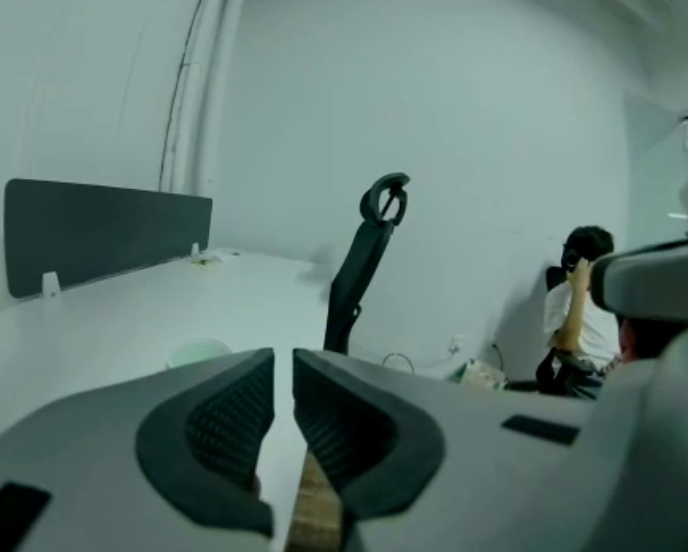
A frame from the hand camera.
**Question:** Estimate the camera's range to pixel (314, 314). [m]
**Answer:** 0.602 m.

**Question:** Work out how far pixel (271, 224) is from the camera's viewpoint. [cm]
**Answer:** 114.2 cm.

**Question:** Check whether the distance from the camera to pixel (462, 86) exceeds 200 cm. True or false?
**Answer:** False.

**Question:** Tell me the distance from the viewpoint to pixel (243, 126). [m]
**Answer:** 0.973 m.

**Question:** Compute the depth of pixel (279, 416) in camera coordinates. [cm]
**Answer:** 28.0 cm.

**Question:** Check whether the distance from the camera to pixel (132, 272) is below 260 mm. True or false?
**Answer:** False.

